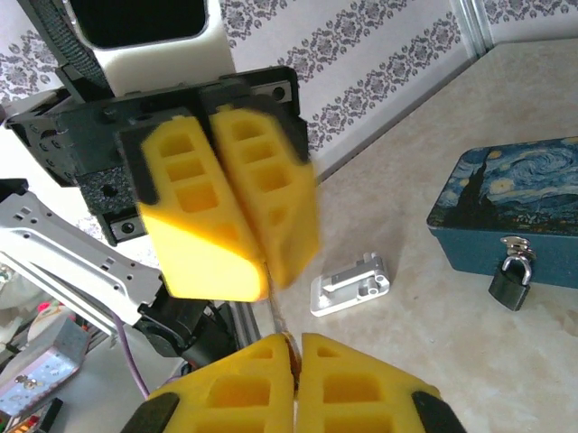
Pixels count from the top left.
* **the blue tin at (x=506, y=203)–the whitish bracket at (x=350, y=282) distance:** 19.8 centimeters
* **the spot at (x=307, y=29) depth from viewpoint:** 68.1 centimeters
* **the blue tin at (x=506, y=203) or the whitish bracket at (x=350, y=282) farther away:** the whitish bracket
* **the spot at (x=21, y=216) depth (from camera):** 38.9 centimeters
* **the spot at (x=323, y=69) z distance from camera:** 71.9 centimeters
